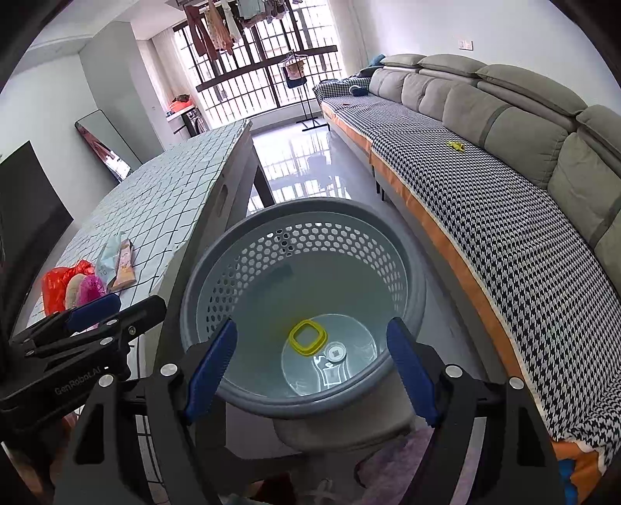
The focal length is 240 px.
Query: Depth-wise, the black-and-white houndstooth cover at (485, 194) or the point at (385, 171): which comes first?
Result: black-and-white houndstooth cover at (485, 194)
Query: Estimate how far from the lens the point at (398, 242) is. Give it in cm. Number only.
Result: 23.2
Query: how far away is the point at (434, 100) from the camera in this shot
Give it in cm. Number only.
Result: 114.0
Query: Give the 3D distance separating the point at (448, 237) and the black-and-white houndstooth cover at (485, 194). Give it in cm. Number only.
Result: 23.5
